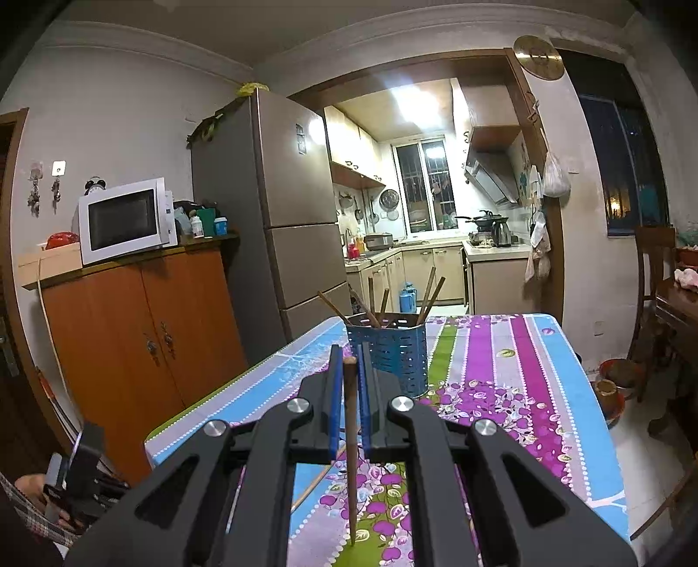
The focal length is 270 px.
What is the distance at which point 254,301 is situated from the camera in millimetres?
1191

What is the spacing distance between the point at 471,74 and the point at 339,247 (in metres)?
1.561

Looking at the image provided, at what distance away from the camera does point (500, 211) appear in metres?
2.565

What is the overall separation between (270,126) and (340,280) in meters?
0.906

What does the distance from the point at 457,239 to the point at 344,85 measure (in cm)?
224.0

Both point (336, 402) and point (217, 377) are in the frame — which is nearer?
point (336, 402)

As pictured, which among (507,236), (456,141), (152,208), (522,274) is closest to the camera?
(152,208)

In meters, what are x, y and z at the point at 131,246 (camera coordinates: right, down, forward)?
(-0.730, -0.141, 0.662)

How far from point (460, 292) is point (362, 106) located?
2.392 m

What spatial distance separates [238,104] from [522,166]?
1959mm

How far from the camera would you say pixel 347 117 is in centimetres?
244.0

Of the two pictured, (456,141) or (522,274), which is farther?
(456,141)

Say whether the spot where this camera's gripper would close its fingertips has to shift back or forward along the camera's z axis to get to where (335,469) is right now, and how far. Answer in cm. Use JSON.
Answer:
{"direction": "forward", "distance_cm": 17.9}

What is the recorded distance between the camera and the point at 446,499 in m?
0.042

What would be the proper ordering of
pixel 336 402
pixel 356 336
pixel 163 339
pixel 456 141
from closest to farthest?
pixel 336 402 < pixel 356 336 < pixel 163 339 < pixel 456 141

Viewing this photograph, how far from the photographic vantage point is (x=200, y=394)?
0.925 meters

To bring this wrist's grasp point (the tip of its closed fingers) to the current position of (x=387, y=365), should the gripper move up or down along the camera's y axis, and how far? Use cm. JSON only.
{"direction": "down", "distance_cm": 9.8}

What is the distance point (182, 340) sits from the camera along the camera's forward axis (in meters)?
0.889

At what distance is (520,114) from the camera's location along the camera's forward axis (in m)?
1.188

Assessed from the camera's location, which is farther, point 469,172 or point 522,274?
point 469,172

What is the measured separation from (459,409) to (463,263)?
2.811 metres

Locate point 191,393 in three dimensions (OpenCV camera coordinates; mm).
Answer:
(-645, 425, 886)

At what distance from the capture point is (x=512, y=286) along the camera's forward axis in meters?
1.570

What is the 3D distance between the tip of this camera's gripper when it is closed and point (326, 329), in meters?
0.760

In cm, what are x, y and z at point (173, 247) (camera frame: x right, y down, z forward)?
(-71.7, -16.6, 90.1)

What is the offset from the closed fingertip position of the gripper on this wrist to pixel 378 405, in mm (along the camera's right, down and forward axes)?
(8, 2, -48)

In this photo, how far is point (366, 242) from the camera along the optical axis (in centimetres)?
324.3
